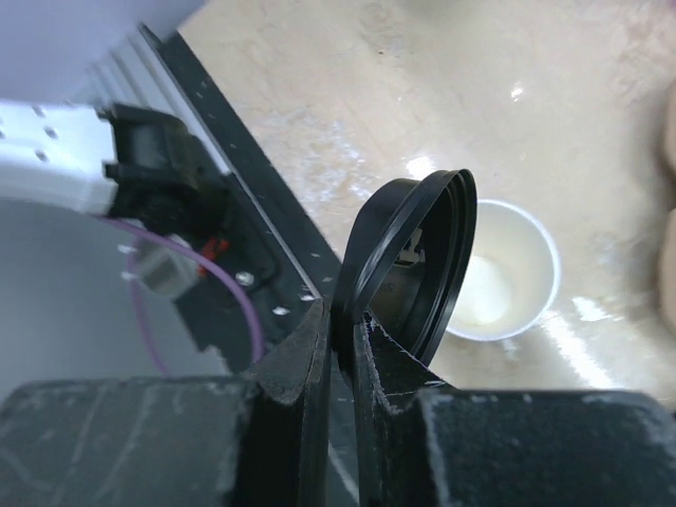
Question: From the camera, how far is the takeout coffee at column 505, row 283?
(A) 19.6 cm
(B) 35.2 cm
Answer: (B) 35.2 cm

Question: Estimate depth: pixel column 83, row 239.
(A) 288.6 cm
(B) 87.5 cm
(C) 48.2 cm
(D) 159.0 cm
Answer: (C) 48.2 cm

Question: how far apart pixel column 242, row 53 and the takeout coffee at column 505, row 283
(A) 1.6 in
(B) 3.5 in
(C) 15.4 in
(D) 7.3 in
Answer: (C) 15.4 in

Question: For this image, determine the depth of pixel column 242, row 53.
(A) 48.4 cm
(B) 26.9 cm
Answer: (A) 48.4 cm

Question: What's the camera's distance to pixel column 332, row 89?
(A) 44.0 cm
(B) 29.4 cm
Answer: (A) 44.0 cm

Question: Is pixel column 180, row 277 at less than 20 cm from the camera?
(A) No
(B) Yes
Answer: (A) No

